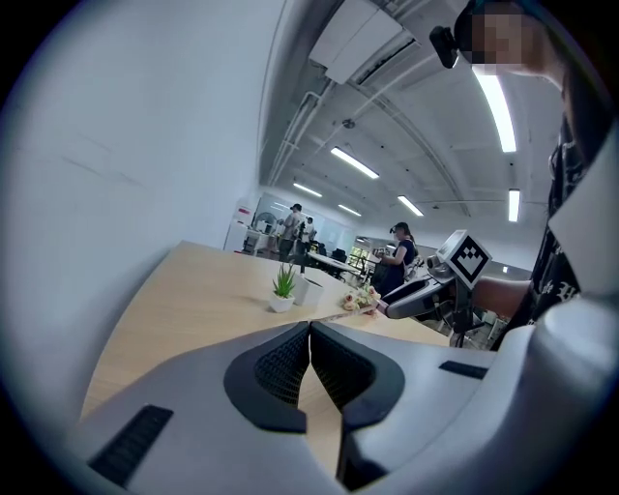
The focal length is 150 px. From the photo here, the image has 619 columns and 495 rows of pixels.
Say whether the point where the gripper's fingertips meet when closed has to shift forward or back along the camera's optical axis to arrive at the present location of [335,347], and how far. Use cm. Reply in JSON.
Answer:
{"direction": "back", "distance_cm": 3.8}

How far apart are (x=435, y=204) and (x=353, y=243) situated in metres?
3.228

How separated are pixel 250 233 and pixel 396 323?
333.8 centimetres

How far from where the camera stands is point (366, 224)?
519.3 centimetres

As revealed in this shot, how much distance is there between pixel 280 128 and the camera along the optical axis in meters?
2.776

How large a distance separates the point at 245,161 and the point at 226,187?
2.282ft

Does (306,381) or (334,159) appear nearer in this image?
(306,381)

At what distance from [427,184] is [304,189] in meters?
3.947

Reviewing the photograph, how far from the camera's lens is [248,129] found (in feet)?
4.007

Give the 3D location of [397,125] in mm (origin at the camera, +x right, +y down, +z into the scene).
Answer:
(1732, -2454, 2088)

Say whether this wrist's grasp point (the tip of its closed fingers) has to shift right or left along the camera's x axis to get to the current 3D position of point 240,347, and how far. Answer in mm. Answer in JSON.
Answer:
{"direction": "left", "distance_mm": 43}

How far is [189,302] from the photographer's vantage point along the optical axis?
0.256 metres

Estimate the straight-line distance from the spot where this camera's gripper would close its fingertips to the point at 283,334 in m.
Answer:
0.036

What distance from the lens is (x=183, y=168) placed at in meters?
0.490

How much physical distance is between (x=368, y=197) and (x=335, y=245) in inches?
92.67

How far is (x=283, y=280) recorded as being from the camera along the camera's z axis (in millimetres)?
371

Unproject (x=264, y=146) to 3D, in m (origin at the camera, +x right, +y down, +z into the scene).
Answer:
(-1.124, -2.613, 3.158)

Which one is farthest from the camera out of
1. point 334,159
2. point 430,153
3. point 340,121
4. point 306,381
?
point 334,159

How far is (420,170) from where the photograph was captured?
298.2 cm

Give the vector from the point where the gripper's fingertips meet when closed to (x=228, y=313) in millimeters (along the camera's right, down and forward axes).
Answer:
(-185, 89, 174)

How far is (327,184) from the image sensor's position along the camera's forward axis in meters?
5.090

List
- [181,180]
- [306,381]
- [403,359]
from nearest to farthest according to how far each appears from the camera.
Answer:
1. [403,359]
2. [306,381]
3. [181,180]

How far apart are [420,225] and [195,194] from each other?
6.097 m

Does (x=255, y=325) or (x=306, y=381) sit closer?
(x=306, y=381)

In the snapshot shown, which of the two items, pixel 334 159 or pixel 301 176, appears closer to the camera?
pixel 334 159

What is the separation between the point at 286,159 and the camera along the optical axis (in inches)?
140.04

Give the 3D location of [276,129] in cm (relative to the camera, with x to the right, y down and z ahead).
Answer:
(-77.8, -286.0, 283.3)
